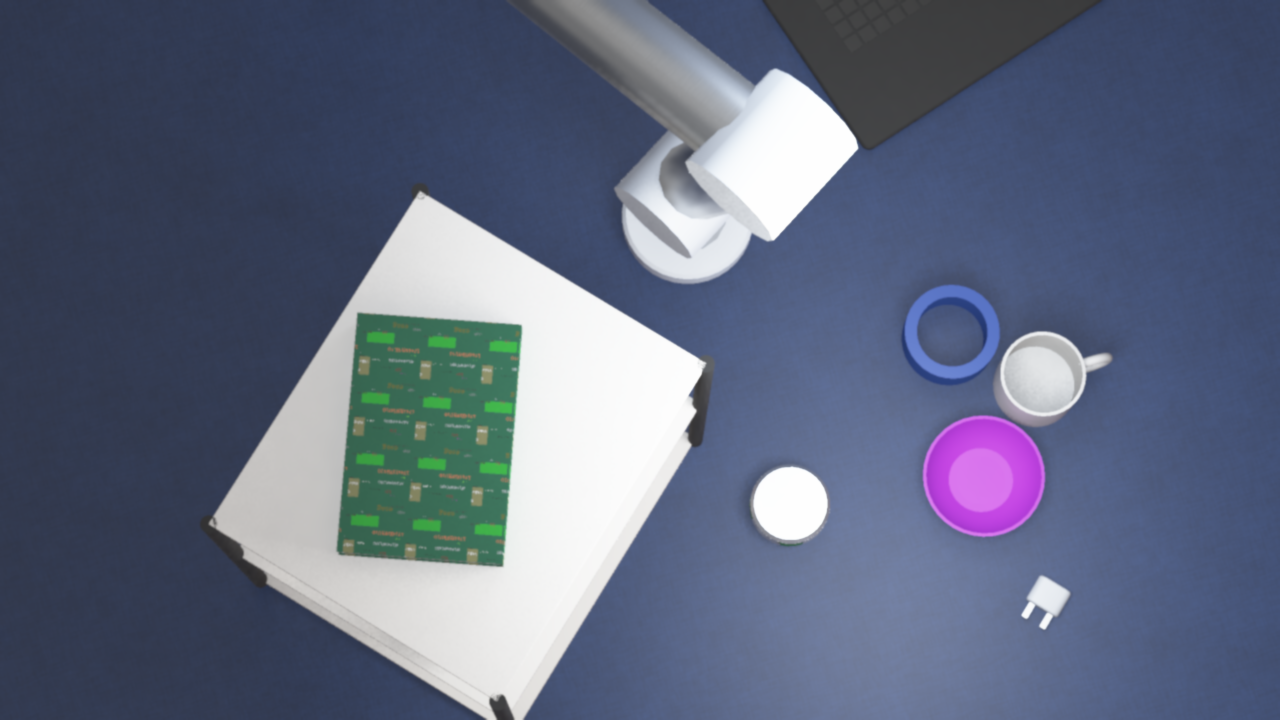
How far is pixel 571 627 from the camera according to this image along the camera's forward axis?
3898mm

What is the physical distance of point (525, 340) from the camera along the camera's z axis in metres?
3.451

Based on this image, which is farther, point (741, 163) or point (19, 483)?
point (19, 483)

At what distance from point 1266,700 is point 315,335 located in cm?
109.3

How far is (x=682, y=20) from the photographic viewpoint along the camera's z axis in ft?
13.192

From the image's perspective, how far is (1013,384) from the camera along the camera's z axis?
3.952m

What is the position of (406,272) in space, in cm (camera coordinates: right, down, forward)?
(-22.1, -8.3, 346.1)

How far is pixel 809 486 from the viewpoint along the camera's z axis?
12.801 feet

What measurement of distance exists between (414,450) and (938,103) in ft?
2.874

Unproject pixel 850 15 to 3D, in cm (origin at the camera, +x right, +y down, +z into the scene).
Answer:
(23.1, -37.8, 401.1)

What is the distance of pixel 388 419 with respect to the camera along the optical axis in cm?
341.1

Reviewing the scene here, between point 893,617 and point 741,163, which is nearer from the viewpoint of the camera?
point 741,163

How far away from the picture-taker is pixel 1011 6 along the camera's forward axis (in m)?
4.013

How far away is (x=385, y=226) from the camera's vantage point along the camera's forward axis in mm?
3981

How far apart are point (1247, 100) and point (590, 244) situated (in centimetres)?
73.8

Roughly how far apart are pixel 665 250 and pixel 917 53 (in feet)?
1.171
